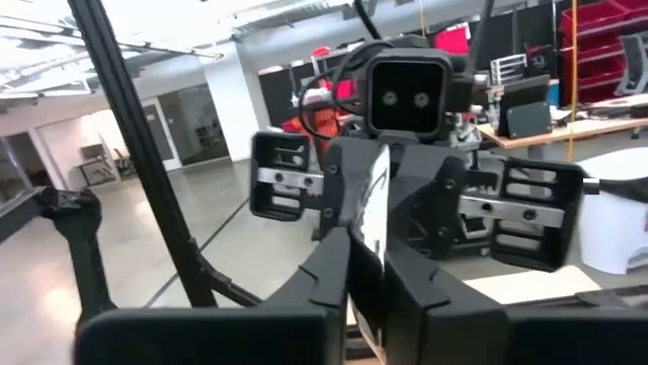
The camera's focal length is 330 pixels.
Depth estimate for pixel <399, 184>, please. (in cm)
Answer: 16.7 centimeters
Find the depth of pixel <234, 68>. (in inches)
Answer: 204.6 inches
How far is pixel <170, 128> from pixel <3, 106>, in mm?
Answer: 2111 millimeters
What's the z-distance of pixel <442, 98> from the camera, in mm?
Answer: 191 millimeters
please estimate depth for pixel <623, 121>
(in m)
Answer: 1.923 meters
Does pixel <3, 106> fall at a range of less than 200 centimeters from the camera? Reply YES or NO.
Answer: NO
